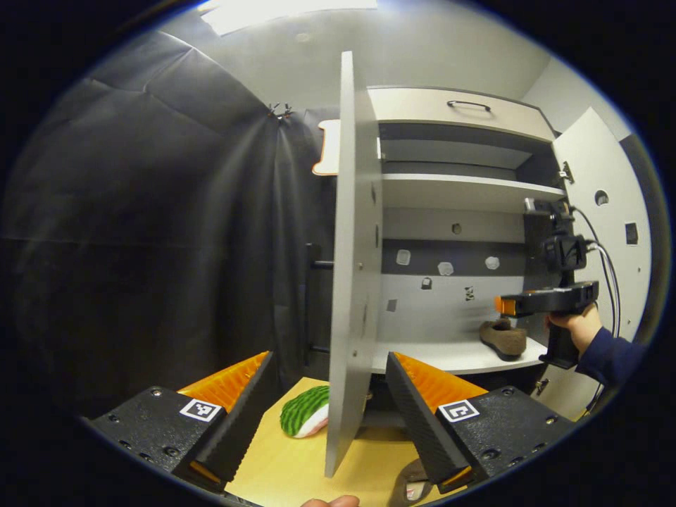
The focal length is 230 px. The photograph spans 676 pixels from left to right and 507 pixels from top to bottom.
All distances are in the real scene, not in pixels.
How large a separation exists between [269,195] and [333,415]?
0.81m

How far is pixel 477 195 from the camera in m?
0.46

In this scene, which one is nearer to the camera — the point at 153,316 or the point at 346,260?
the point at 346,260

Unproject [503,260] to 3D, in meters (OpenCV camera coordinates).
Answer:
(0.519, 0.023, 0.570)

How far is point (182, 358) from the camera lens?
1.315 feet

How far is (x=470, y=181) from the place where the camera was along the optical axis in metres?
0.39

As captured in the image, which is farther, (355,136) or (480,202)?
(480,202)

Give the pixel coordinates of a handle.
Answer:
(467, 105)

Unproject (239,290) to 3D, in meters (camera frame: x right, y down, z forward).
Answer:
(-0.294, 0.125, 0.622)

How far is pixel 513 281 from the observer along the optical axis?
21.86 inches

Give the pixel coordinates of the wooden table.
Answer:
[297, 465]

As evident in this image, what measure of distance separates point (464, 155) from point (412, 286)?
488 mm

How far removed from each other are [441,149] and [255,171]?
0.62m

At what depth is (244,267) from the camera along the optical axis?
2.147 feet

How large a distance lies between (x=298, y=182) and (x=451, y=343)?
803mm

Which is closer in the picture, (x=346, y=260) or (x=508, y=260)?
(x=346, y=260)

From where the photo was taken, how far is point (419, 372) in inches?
4.20

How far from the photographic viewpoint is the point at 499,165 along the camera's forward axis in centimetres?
54.4

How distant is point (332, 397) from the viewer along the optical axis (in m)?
0.16
